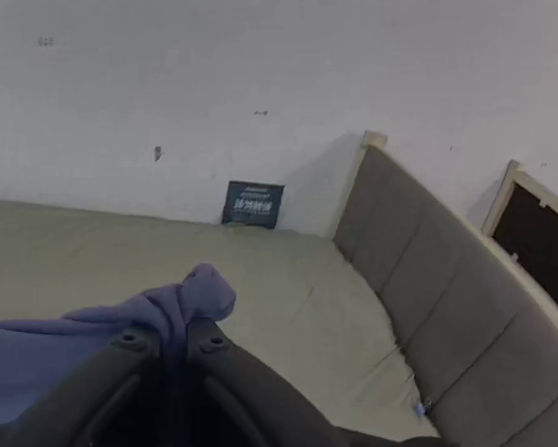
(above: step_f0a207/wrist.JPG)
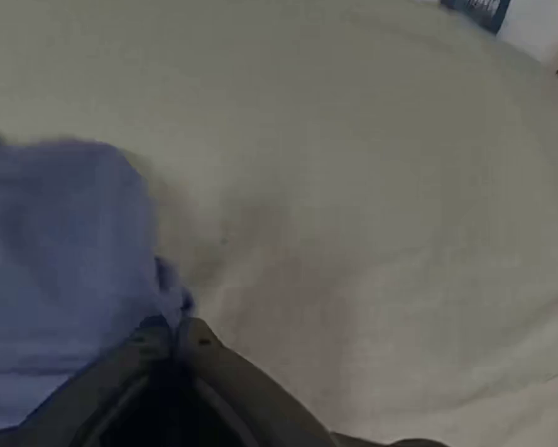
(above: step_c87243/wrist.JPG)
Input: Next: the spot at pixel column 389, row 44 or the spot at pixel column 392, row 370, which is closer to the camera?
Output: The spot at pixel column 392, row 370
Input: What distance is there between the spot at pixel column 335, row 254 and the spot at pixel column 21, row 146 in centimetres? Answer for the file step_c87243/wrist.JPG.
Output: 25.6 centimeters
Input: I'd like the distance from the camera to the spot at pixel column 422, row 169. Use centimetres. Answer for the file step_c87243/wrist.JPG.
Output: 33.8 centimeters
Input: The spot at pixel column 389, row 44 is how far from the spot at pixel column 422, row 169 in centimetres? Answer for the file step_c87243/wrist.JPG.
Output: 22.7 centimeters
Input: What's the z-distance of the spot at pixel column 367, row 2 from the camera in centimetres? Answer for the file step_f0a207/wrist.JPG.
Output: 87.9 centimeters
